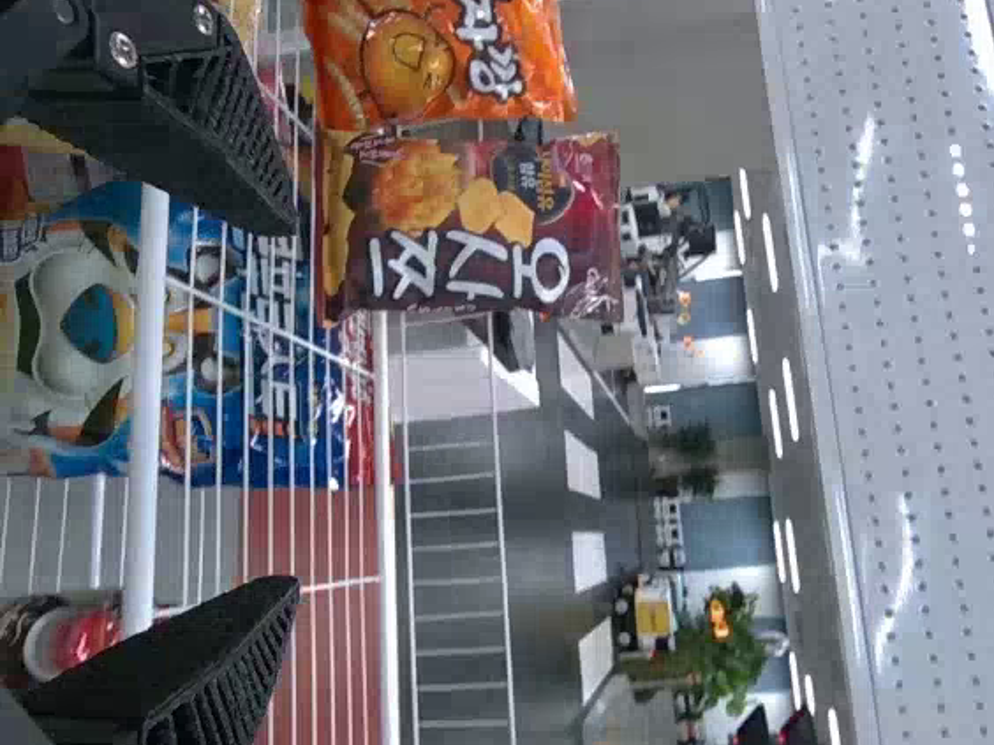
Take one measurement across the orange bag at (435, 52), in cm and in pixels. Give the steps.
Physical size: about 20.9 cm
Edge pixels: (315, 57), (562, 47)
Size in the image = sqrt((562 - 315)^2 + (57 - 47)^2) = 247 px
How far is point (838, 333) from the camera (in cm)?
52.2
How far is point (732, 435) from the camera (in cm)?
761.4
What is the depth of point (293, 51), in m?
0.68
